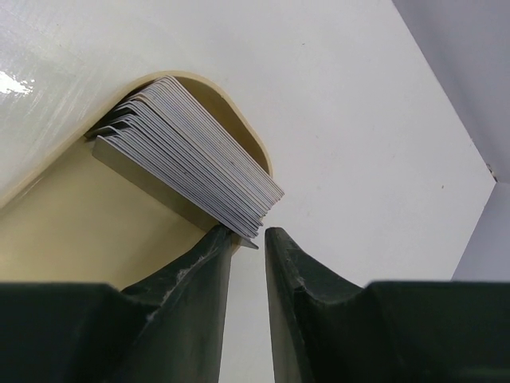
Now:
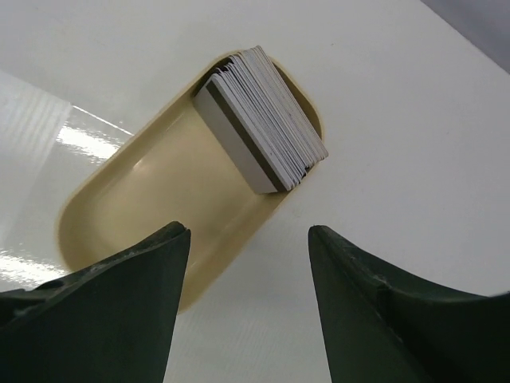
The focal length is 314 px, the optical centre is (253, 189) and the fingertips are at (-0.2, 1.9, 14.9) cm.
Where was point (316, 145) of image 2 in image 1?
[269, 188]
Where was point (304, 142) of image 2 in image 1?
[253, 189]
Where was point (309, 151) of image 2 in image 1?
[262, 197]
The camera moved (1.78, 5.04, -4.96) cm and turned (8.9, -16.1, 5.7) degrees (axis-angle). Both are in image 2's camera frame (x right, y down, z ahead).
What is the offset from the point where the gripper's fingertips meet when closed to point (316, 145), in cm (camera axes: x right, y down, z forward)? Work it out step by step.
In image 1: (269, 188)
Lens distortion: small
With the camera's turn undone = (269, 188) rotated by (-8.9, 16.1, -5.7) degrees = (364, 232)
Parallax in y = 232 - 145 = 87 px
Pixels from centre = 232 - 189 = 43 px
Depth = (focal length × move down - pixels from centre × move ahead) / parallax = (314 × 5.04 - 43 × (-4.96)) / 87 = (1582.56 - (-213.28)) / 87 = 1795.84 / 87 = 20.6 cm
Right of the camera = (x - centre x) × depth / focal length = (316 - 253) × 20.6 / 314 = 4.1 cm
Down from the camera = (y - centre y) × depth / focal length = (145 - 189) × 20.6 / 314 = -2.9 cm
Offset = (right, down, depth) - fingertips = (4.1, -2.9, 20.6) - (-0.2, 1.9, 14.9) = (4.3, -4.8, 5.7) cm
Between the fingers? no
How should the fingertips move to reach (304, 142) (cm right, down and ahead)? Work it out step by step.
In image 1: (253, 189)
Lens distortion: small
With the camera's turn undone = (253, 189) rotated by (-8.9, 16.1, -5.7) degrees = (347, 235)
Parallax in y = 235 - 142 = 93 px
Pixels from centre = 235 - 189 = 46 px
Depth = (focal length × move down - pixels from centre × move ahead) / parallax = (314 × 5.04 - 46 × (-4.96)) / 93 = (1582.56 - (-228.16)) / 93 = 1810.72 / 93 = 19.5 cm
Right of the camera = (x - centre x) × depth / focal length = (304 - 253) × 19.5 / 314 = 3.2 cm
Down from the camera = (y - centre y) × depth / focal length = (142 - 189) × 19.5 / 314 = -2.9 cm
Offset = (right, down, depth) - fingertips = (3.2, -2.9, 19.5) - (-0.2, 1.9, 14.9) = (3.4, -4.8, 4.6) cm
Between the fingers? no
